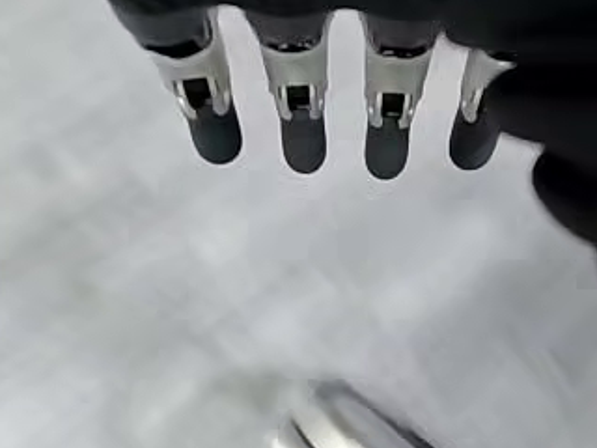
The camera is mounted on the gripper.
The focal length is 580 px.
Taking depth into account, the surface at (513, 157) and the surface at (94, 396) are 0.516 meters apart.
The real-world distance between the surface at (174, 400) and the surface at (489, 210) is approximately 0.393 meters.
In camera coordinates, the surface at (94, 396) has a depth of 0.607 meters.
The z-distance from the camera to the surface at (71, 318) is 0.625 meters.
